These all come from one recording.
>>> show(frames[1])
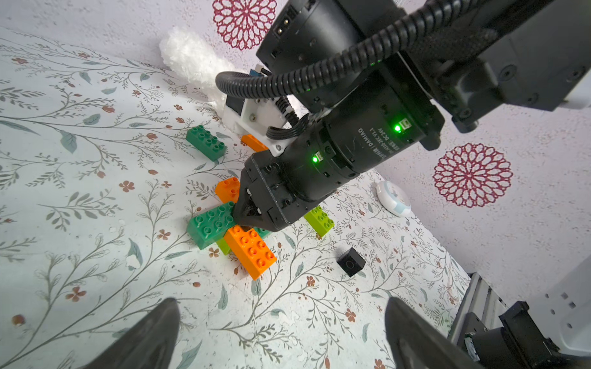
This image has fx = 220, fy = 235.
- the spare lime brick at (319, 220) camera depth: 38.9 centimeters
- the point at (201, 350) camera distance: 20.1 centimeters
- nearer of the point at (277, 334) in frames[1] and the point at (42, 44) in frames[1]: The point at (277, 334) in frames[1]
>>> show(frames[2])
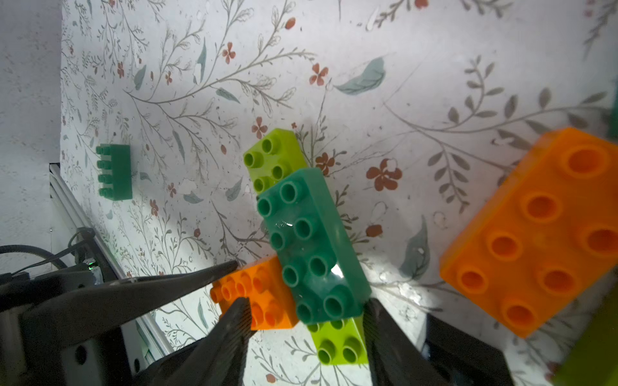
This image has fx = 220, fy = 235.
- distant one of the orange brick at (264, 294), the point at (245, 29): The point at (245, 29)
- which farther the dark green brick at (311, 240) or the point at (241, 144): The point at (241, 144)
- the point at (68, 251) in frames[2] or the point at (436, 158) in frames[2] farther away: The point at (68, 251) in frames[2]
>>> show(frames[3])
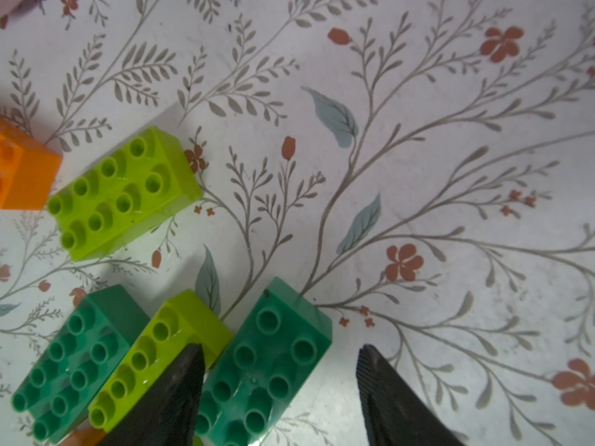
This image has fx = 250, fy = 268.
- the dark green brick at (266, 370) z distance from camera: 9.6 centimeters
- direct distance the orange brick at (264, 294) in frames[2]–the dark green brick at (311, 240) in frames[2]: 4.2 centimeters
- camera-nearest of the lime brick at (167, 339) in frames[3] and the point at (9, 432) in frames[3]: The lime brick at (167, 339) in frames[3]
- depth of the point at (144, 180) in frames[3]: 10.1 centimeters
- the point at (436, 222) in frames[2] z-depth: 10.6 centimeters
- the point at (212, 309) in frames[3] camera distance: 12.2 centimeters
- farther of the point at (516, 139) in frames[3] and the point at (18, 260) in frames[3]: The point at (18, 260) in frames[3]
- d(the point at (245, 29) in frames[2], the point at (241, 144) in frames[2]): 7.8 centimeters
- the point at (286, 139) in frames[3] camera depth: 11.7 centimeters
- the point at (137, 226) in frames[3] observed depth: 11.0 centimeters
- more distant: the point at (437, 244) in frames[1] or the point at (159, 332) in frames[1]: The point at (437, 244) in frames[1]
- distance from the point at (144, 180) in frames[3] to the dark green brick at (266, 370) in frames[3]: 8.8 centimeters
